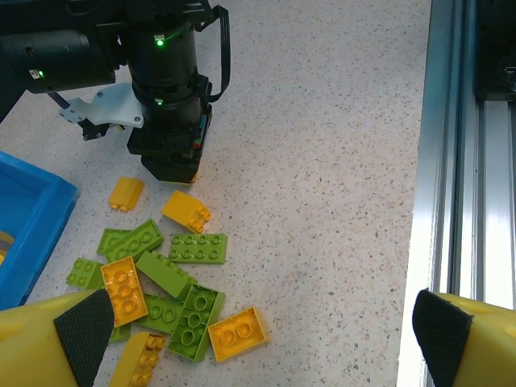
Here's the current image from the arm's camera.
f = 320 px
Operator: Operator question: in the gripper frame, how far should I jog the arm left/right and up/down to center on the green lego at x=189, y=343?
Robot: Move 6.8 cm to the left and 18.3 cm down.
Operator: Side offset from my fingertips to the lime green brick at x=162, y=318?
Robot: Best guess: 10.1 cm to the left.
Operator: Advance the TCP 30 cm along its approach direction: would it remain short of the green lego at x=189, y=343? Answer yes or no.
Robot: no
